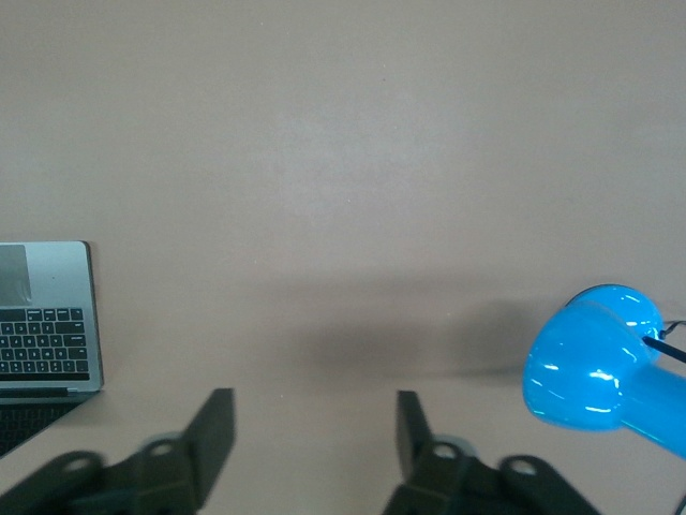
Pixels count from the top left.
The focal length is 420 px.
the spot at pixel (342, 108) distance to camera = 53.4cm.
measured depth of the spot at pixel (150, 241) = 56.0cm.
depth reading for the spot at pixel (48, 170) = 55.1cm.
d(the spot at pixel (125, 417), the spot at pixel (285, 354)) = 25.3cm.
